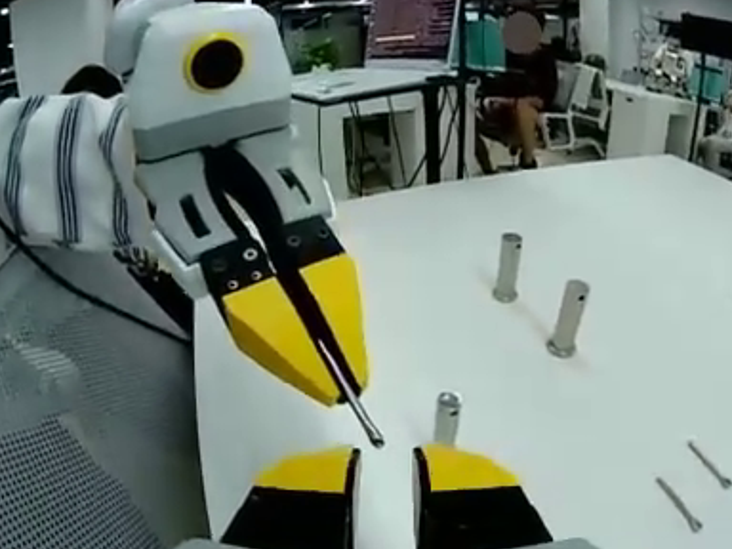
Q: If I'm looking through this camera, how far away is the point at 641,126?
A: 2.590 m
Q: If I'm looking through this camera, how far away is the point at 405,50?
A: 0.733 m
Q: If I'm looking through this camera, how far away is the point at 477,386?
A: 0.290 m
